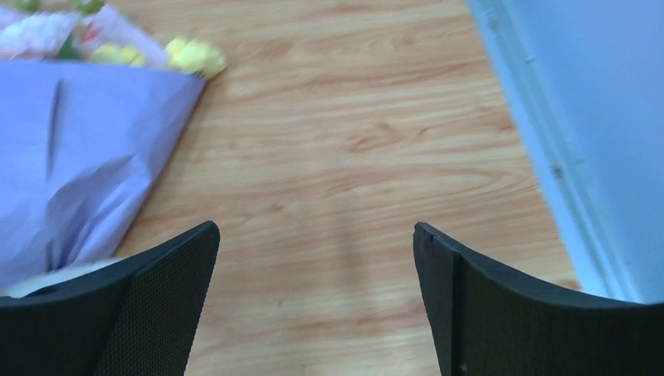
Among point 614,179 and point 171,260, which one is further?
point 614,179

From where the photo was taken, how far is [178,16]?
0.41 m

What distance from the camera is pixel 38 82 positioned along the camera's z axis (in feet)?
0.85

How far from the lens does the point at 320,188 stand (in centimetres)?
33.1

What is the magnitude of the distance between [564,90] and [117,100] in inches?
18.53

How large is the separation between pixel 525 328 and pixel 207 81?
0.39 meters

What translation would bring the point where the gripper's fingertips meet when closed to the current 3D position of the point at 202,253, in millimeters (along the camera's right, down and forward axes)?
(-42, 6, -21)

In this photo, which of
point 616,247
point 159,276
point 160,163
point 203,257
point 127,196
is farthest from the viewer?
point 616,247

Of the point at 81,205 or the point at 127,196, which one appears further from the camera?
the point at 127,196

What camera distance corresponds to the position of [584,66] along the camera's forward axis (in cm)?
36.0

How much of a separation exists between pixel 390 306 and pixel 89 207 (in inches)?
10.45

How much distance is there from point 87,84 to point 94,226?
0.12 metres

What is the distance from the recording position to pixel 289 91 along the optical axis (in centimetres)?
37.2

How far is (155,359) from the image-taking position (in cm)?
9.4

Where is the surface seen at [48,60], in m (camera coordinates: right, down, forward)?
(-0.244, -0.109, 0.289)

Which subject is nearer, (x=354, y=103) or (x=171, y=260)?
(x=171, y=260)

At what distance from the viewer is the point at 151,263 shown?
9.3 centimetres

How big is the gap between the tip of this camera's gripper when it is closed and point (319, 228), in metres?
0.17

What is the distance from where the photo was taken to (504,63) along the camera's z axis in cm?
40.0

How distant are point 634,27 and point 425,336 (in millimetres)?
335

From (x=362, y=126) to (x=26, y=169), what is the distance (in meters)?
0.28

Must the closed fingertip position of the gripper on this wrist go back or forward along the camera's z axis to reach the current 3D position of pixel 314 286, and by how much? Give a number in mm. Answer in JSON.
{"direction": "forward", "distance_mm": 149}

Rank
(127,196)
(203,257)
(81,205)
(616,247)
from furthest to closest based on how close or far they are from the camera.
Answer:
(616,247), (127,196), (81,205), (203,257)

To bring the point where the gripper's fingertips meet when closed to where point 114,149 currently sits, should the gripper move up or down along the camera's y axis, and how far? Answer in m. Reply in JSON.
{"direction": "up", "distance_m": 0.050}

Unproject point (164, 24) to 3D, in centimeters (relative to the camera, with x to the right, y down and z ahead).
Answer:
(-20.1, -19.7, 40.7)

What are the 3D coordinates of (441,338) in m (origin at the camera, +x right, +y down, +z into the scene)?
(0.037, 0.051, 0.111)

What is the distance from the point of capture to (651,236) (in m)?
0.32
